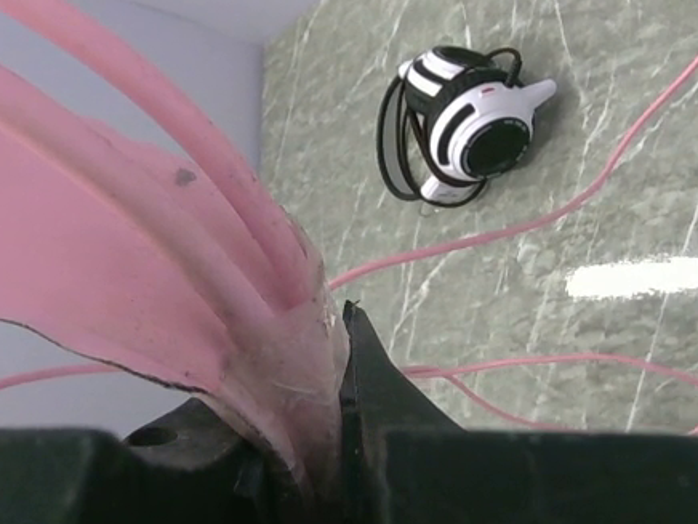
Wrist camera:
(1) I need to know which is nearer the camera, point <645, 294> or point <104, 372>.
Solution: Point <645, 294>.
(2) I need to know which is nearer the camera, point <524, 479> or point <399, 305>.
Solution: Point <524, 479>.
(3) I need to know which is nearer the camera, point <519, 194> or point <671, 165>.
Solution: Point <671, 165>.
